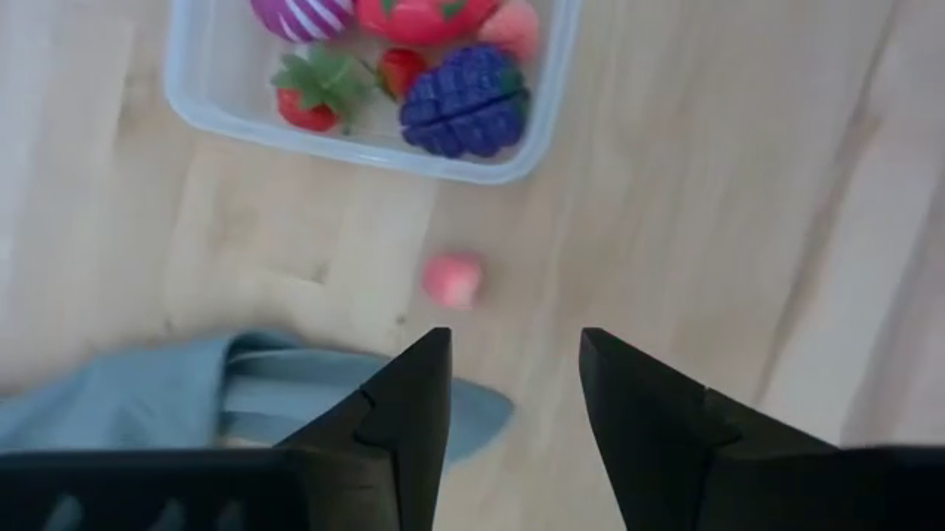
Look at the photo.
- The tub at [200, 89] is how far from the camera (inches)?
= 8.5
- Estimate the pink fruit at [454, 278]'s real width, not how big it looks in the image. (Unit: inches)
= 1.3
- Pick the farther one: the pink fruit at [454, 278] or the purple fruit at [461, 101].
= pink fruit
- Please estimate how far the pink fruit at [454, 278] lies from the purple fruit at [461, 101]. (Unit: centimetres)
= 8.5
